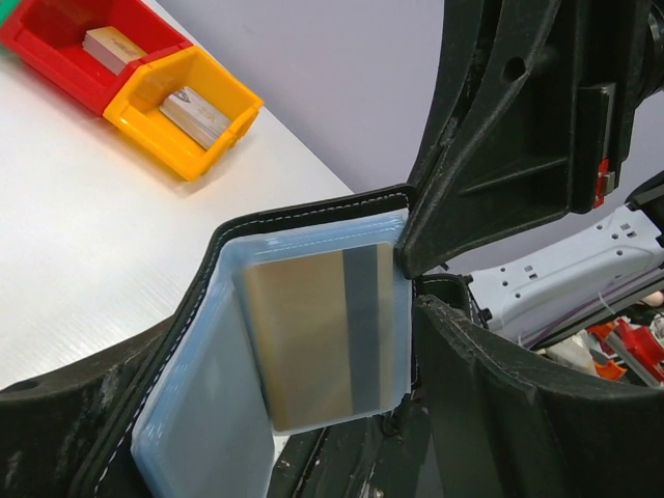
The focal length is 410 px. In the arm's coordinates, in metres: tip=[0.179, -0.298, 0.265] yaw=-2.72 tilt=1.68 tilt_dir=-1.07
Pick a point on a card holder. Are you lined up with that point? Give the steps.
Card holder: pixel (296, 344)
Where the gripper would land if lowered straight down: (317, 305)
Gap right in the image ≈ -0.001 m
Gap up in the image ≈ -0.012 m
Image right, in the arm's axes = (cos(yaw), sin(yaw)) = (cos(-2.72), sin(-2.72)) = (-0.912, -0.409)
Image up, in the arm's axes = (-sin(yaw), cos(yaw)) = (0.409, -0.912)
Move = gap right × image right + gap up × image up = -0.001 × (-0.912, -0.409) + (-0.012) × (0.409, -0.912) = (-0.004, 0.011) m
Target = tip + move = (0.179, -0.298) + (-0.004, 0.011) = (0.175, -0.287) m
Distance to move = √((-0.004)² + 0.011²) = 0.012 m
Lined up (within 0.02 m)? 0.012 < 0.02, so yes
